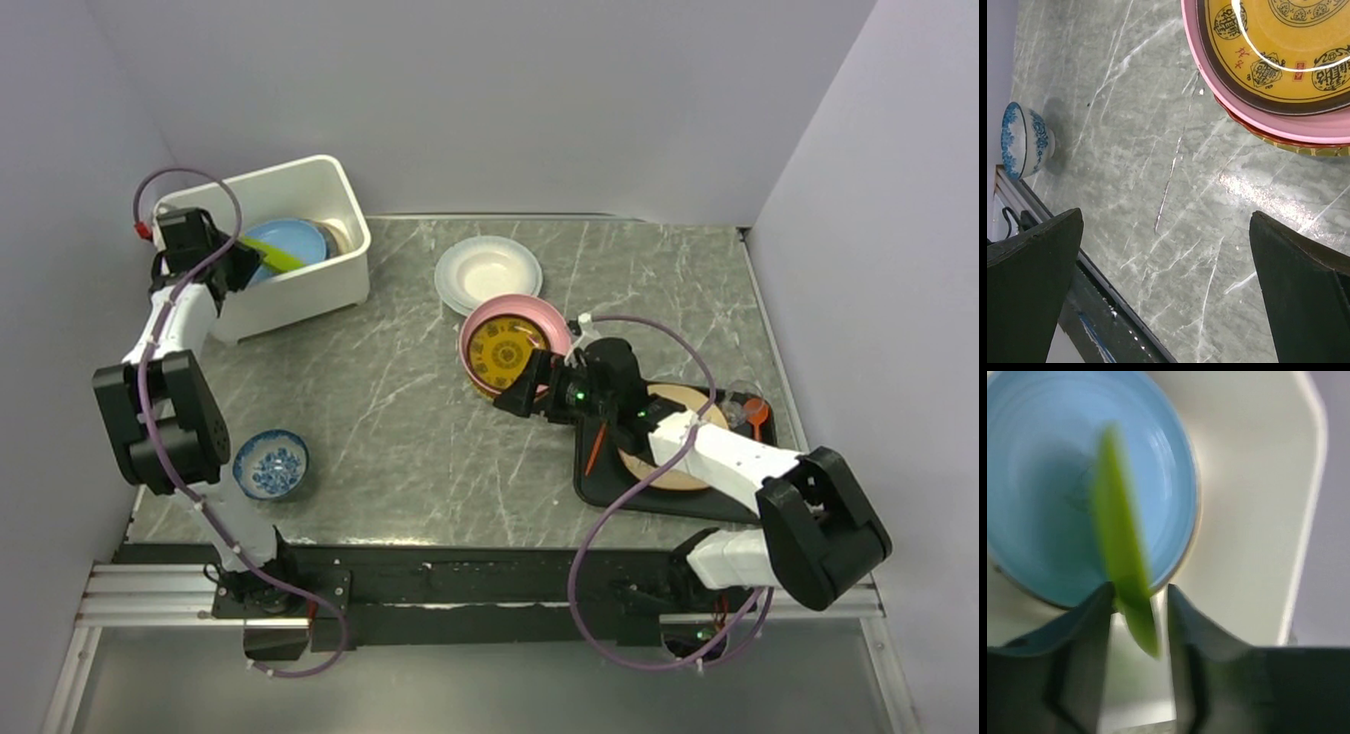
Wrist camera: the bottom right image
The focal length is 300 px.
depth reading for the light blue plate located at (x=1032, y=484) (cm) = 21
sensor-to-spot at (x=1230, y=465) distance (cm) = 36
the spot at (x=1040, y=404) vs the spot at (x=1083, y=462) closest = spot at (x=1040, y=404)
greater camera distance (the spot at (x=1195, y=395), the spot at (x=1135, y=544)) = spot at (x=1195, y=395)
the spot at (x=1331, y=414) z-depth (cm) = 31
